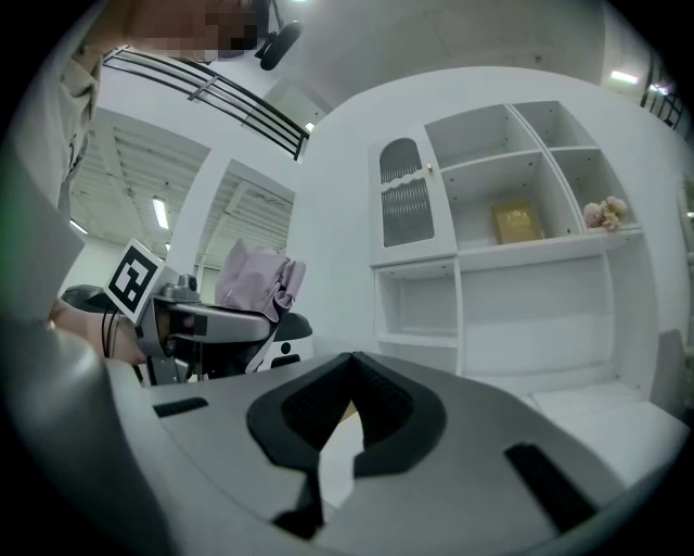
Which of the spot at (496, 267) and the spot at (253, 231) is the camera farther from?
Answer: the spot at (253, 231)
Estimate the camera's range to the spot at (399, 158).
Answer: 0.594 m
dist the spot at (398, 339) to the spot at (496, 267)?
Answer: 0.464 m
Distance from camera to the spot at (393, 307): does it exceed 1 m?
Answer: no
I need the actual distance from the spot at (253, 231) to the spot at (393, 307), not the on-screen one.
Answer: 3.121 m
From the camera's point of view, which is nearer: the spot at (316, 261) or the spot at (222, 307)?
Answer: the spot at (222, 307)
